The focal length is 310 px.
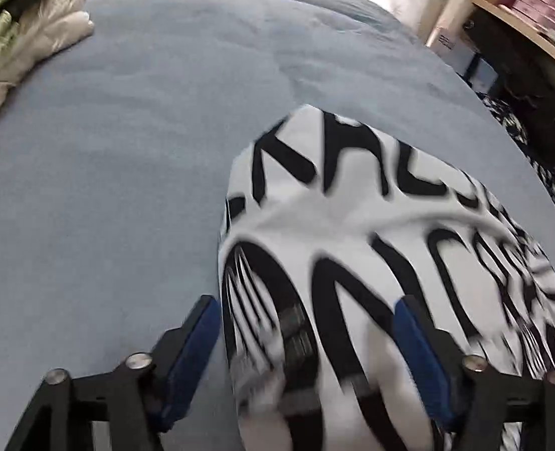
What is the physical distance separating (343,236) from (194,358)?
0.360 feet

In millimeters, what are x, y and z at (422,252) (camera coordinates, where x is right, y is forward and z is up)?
(90, 180, -17)

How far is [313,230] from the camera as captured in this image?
16.9 cm

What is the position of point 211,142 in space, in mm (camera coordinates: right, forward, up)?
(-57, 254, 69)

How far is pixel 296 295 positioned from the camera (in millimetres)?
148

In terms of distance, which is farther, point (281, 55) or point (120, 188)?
point (281, 55)

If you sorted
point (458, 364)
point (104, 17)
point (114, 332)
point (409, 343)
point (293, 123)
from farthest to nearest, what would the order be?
point (104, 17) > point (293, 123) > point (114, 332) > point (409, 343) > point (458, 364)

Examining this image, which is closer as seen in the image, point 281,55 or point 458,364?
point 458,364

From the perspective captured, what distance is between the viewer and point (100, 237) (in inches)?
7.05

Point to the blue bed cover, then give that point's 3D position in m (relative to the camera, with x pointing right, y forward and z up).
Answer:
(104,163), at (-0.134, 0.211, 0.047)

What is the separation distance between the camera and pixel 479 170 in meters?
0.364

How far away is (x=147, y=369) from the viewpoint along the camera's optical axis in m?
0.072

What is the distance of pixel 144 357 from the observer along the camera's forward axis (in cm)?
7.6

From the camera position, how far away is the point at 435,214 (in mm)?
194

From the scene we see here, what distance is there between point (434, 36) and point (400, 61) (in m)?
0.813

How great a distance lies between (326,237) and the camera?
0.169 meters

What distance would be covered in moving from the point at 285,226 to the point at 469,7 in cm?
129.4

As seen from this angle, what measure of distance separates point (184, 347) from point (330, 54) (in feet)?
1.576
